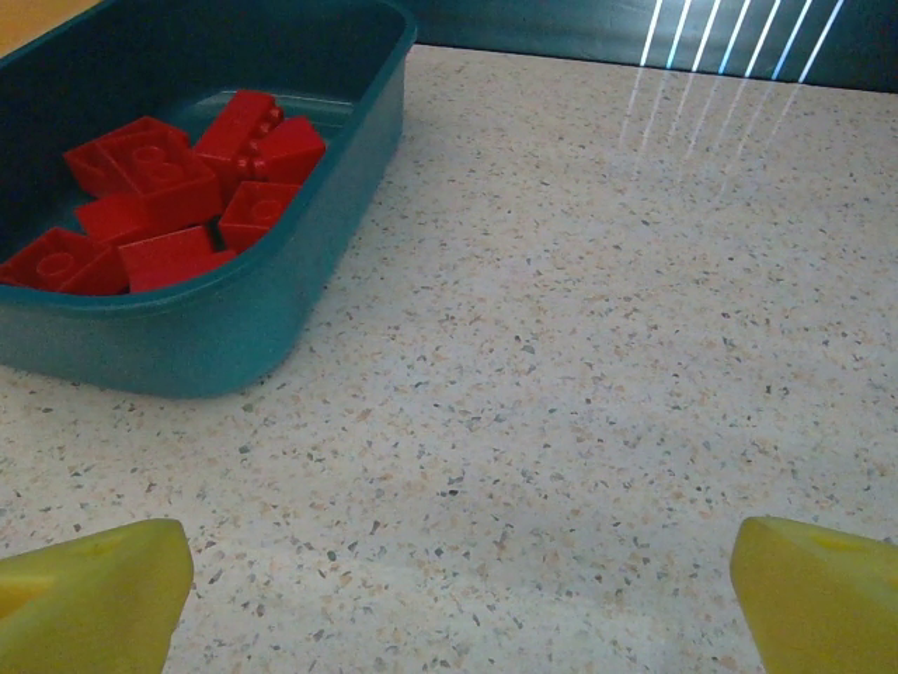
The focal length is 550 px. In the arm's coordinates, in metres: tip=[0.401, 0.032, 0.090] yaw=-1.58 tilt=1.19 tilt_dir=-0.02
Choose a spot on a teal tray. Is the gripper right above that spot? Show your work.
Teal tray: pixel (183, 351)
Going straight down, the gripper lands at: (447, 655)
Error right in the image ≈ -0.084 m
Error up in the image ≈ 0.075 m
Image right, in the arm's axes = (cos(yaw), sin(yaw)) = (cos(-1.58), sin(-1.58)) = (-0.009, -1.000)
Image up, in the arm's axes = (-sin(yaw), cos(yaw)) = (1.000, -0.009)
Move = error right × image right + error up × image up = -0.084 × (-0.009, -1.000) + 0.075 × (1.000, -0.009) = (0.076, 0.083) m
Target = tip + move = (0.401, 0.032) + (0.076, 0.083) = (0.477, 0.115) m
Distance to move = √(0.076² + 0.083²) = 0.113 m
Lined up (within 0.02 m)? 0.113 ≥ 0.02, so no
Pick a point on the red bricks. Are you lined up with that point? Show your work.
Red bricks: pixel (167, 198)
Going straight down, the gripper lands at: (447, 655)
Error right in the image ≈ -0.118 m
Error up in the image ≈ 0.159 m
Image right, in the arm's axes = (cos(yaw), sin(yaw)) = (cos(-1.58), sin(-1.58)) = (-0.009, -1.000)
Image up, in the arm's axes = (-sin(yaw), cos(yaw)) = (1.000, -0.009)
Move = error right × image right + error up × image up = -0.118 × (-0.009, -1.000) + 0.159 × (1.000, -0.009) = (0.160, 0.117) m
Target = tip + move = (0.401, 0.032) + (0.160, 0.117) = (0.561, 0.149) m
Distance to move = √(0.160² + 0.117²) = 0.198 m
Lined up (within 0.02 m)? 0.198 ≥ 0.02, so no
